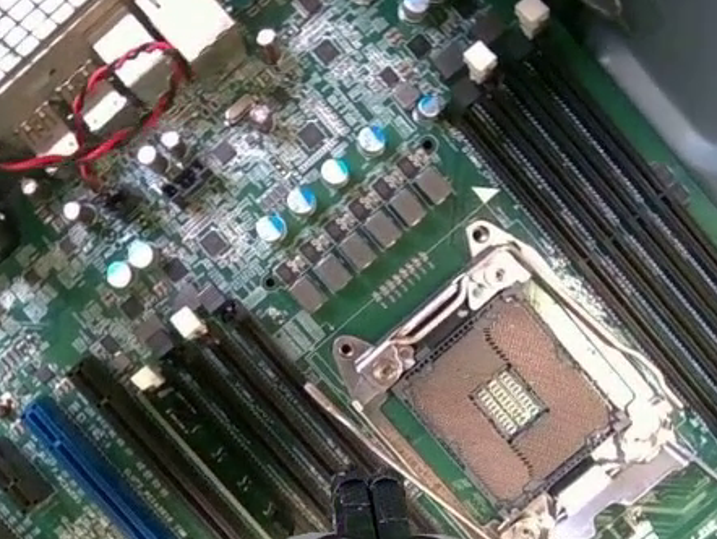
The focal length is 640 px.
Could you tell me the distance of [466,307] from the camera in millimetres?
207

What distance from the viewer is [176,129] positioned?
0.673ft

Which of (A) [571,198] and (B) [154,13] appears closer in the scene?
(B) [154,13]

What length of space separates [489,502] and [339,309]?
0.263 ft

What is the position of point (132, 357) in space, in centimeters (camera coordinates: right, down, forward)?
(-7.4, 2.9, 20.3)

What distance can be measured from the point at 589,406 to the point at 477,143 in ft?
0.30

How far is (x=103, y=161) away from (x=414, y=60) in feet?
0.34

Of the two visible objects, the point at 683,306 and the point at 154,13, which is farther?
the point at 683,306

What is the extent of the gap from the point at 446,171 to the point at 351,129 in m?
0.03

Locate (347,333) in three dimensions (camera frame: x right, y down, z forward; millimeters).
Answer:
(-4, 21, 206)

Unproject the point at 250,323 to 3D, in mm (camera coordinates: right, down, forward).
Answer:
(-34, 17, 199)

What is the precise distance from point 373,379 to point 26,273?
11.8 cm

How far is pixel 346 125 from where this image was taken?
8.17 inches

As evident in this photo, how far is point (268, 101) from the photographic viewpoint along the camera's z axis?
0.678 ft

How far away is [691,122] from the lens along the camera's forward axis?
0.20 m

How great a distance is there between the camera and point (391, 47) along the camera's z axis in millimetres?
209

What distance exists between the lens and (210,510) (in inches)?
7.60

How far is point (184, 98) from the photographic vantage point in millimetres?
206

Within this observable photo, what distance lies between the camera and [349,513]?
5.14 inches
